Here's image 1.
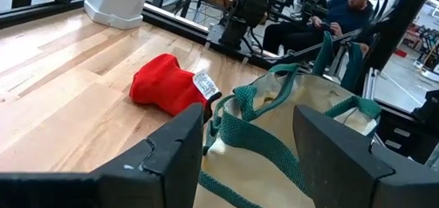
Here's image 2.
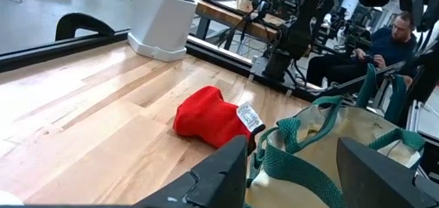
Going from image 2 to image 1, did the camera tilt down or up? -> Down.
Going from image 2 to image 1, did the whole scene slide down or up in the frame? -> Up.
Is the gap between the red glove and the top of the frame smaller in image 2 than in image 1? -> No.
